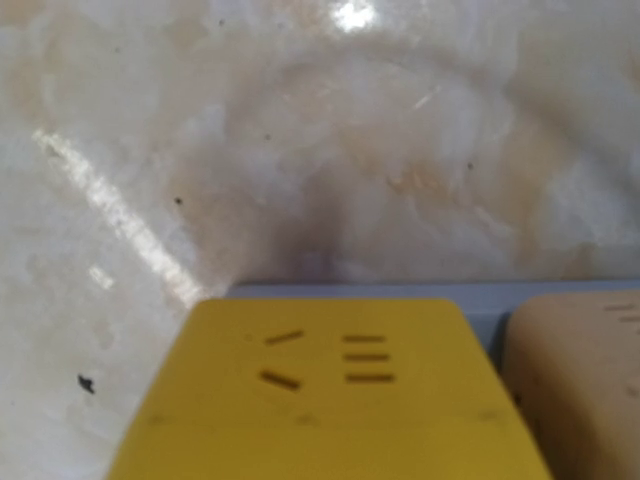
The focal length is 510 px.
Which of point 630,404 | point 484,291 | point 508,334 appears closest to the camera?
point 630,404

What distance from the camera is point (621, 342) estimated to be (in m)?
0.083

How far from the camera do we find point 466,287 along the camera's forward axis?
0.138m

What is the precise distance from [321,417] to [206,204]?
0.083 m

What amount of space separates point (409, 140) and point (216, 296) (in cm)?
6.9

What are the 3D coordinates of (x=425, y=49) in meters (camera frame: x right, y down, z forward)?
(0.029, -0.050, 0.128)

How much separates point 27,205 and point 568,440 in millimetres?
147

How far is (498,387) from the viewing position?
74mm

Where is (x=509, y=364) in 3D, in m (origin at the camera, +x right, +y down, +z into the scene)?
(0.044, 0.028, 0.109)

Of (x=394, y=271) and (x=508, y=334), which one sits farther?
(x=394, y=271)

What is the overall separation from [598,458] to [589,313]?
0.118 ft

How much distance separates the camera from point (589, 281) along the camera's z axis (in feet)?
0.466

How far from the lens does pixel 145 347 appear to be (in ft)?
0.481

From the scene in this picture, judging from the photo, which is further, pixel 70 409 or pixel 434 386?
pixel 70 409

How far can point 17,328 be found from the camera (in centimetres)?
14.5

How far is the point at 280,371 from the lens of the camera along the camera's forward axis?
0.079 meters

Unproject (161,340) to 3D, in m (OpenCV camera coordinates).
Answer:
(-0.045, 0.030, 0.146)

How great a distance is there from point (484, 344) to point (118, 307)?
102mm

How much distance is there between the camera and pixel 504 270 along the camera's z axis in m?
0.142

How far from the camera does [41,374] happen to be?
14.9 centimetres

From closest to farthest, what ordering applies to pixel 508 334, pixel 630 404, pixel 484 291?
pixel 630 404
pixel 508 334
pixel 484 291
